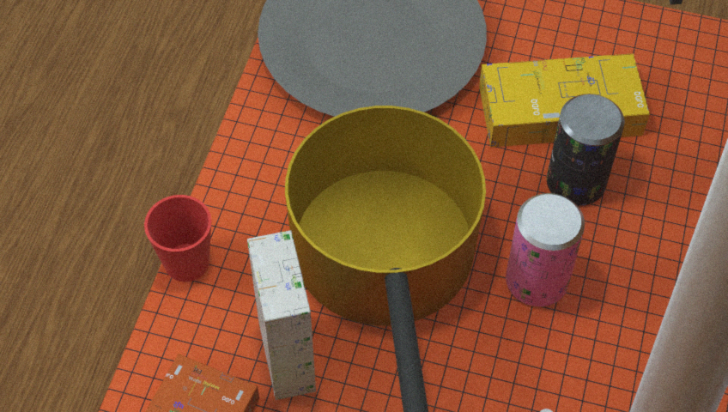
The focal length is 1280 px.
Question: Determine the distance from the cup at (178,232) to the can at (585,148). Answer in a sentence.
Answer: I get 0.43 m.

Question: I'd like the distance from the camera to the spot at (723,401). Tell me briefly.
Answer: Looks like 1.27 m.

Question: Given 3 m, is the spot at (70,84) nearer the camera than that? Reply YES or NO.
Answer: YES.

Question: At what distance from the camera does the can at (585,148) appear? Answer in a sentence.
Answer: I'd say 1.30 m.

